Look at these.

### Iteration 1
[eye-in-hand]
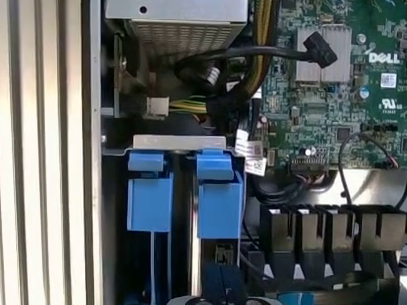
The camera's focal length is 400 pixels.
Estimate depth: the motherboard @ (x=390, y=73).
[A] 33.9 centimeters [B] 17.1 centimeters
[A]


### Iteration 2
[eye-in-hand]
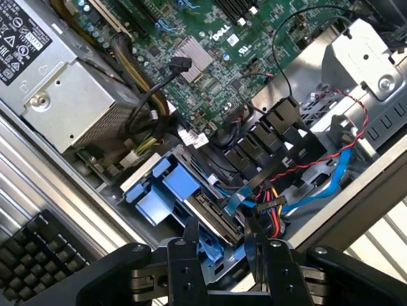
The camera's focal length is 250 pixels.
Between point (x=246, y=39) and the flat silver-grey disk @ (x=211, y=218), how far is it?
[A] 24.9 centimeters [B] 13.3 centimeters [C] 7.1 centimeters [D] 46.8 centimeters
[A]

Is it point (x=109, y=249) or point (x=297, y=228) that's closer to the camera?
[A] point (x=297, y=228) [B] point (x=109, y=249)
[A]

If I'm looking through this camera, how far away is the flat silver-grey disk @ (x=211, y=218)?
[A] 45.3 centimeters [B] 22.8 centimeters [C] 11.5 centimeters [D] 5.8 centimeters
[B]

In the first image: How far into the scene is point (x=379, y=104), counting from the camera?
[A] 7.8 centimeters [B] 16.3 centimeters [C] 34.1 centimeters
[C]

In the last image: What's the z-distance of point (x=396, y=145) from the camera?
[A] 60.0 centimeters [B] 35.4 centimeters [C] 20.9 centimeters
[C]

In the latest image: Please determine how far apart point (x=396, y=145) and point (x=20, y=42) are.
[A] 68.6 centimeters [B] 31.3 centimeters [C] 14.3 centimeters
[B]

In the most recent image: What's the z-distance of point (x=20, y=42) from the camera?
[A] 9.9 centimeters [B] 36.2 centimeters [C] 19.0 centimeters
[C]

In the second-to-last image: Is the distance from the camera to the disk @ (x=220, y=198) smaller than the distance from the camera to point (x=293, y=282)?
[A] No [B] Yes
[B]

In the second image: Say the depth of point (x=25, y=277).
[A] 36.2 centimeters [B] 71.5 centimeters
[A]

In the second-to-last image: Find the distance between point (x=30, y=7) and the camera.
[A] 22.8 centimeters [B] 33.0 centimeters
[B]

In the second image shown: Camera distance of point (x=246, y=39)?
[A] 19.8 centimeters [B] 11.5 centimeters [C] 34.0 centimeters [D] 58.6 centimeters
[C]

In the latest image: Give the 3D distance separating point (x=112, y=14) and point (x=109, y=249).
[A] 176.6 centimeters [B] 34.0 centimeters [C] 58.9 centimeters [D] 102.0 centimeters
[B]

